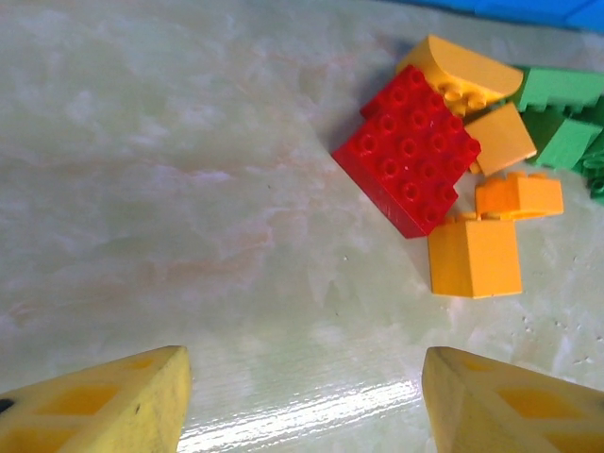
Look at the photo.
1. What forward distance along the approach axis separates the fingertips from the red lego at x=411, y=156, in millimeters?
113 millimeters
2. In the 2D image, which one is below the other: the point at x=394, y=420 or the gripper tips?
the point at x=394, y=420
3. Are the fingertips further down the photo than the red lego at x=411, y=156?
yes
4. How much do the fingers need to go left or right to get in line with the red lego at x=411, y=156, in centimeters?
right: 5.2 centimeters
